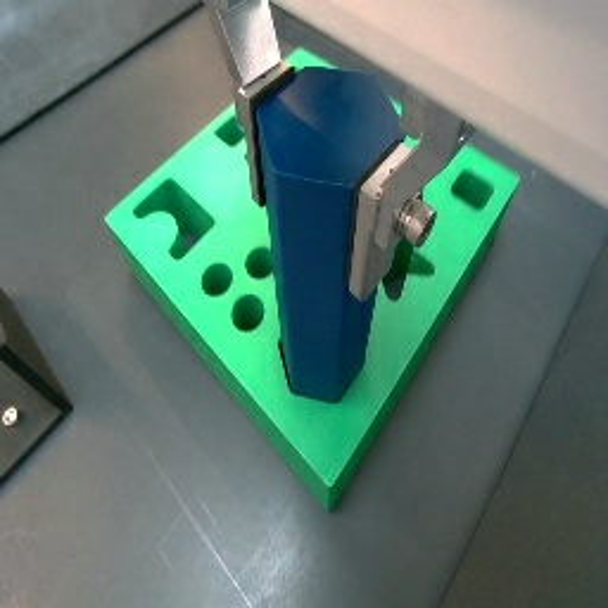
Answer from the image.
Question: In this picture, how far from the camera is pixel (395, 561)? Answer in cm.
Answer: 23.2 centimeters

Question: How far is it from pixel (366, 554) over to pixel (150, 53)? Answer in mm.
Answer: 516 millimeters

